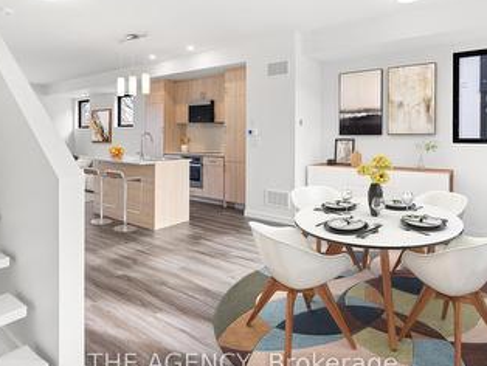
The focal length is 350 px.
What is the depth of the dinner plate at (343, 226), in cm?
228.9
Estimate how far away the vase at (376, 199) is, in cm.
266.4
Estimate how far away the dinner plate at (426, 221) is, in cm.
237.5
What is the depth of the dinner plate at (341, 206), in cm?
282.3
